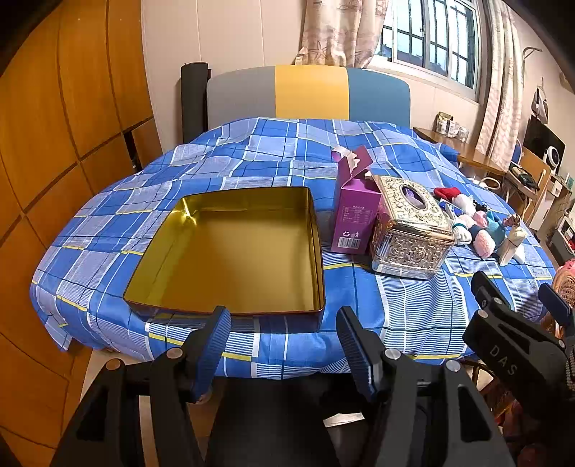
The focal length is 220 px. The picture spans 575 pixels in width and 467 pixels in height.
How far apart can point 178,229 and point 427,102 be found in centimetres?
171.8

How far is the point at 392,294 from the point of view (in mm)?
289

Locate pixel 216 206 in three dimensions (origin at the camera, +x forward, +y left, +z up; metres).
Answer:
(0.466, 0.143, 0.098)

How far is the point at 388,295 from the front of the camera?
28.8cm

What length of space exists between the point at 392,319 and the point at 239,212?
35.9 cm

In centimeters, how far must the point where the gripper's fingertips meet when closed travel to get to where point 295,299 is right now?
18.0

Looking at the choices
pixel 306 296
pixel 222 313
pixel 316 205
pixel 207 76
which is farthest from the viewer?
pixel 207 76

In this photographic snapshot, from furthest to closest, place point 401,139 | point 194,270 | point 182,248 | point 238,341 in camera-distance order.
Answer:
point 401,139 > point 182,248 > point 194,270 > point 238,341

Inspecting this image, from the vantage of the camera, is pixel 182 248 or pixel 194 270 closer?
pixel 194 270

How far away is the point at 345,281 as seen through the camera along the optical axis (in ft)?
1.031

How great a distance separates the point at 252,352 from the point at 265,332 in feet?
0.110

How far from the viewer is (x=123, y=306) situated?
301mm

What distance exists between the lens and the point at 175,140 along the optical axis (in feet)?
4.366

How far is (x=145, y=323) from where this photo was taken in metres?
0.285

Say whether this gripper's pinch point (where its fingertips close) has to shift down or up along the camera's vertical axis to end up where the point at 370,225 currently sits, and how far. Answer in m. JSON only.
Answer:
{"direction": "up", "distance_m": 0.074}

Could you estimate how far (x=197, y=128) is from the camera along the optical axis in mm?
1103

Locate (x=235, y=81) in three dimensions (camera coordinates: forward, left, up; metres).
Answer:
(0.903, 0.249, 0.909)

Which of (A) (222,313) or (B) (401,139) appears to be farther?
(B) (401,139)

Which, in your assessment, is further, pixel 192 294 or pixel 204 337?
pixel 192 294

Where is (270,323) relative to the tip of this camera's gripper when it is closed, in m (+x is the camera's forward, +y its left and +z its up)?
(0.119, 0.013, -0.049)

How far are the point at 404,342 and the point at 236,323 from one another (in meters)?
0.226

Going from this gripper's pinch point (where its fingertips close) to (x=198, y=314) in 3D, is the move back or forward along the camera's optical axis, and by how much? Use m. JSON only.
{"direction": "forward", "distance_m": 0.114}

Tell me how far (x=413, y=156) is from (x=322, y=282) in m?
0.712

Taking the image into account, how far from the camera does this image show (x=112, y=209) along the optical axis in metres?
0.553

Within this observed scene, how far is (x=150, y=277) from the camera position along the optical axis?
32.3 centimetres

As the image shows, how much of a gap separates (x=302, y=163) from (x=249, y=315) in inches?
20.90

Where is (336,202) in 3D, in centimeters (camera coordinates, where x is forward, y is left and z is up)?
(32.1, -8.3, 7.4)
